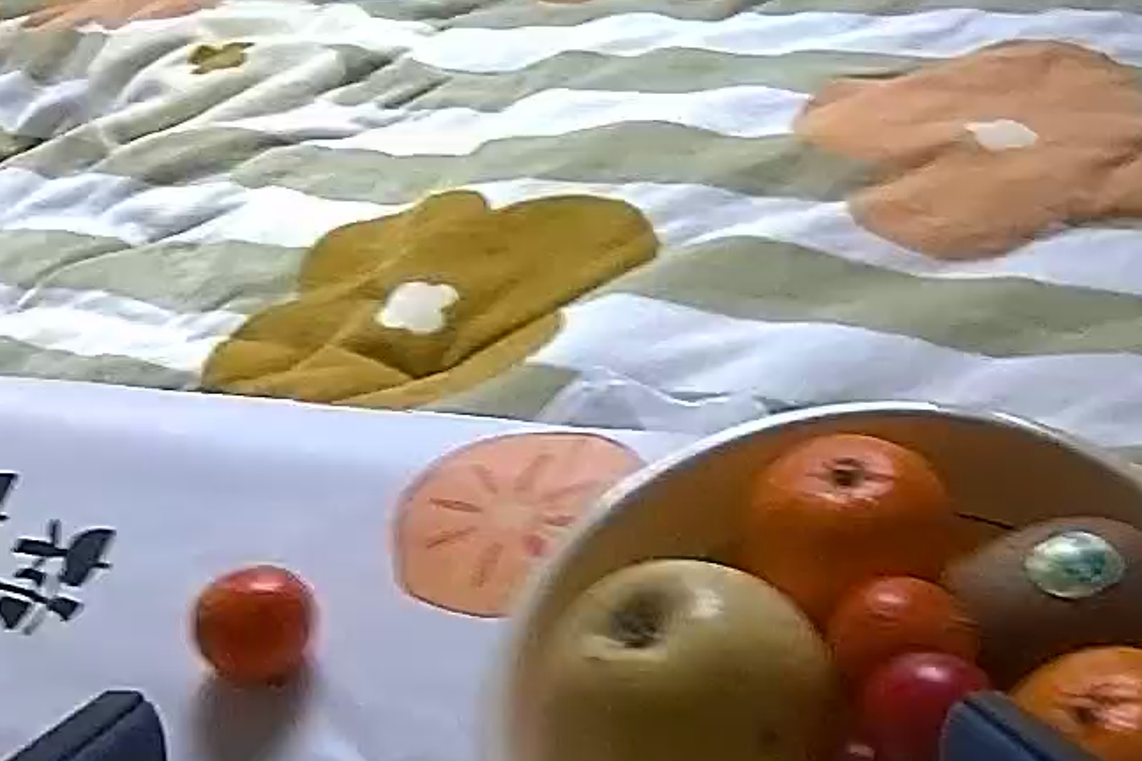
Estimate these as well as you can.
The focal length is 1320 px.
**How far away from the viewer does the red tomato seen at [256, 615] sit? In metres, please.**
0.379 metres

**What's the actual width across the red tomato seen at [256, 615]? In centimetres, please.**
3.7 centimetres

